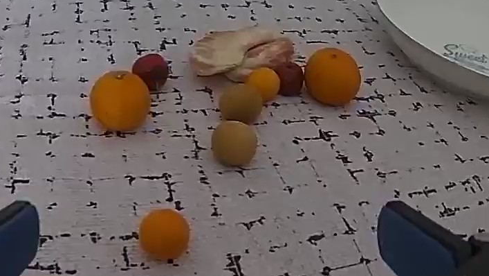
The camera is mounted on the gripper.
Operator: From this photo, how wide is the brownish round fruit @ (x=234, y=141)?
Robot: ~0.026 meters
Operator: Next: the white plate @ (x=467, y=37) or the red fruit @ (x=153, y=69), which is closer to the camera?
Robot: the red fruit
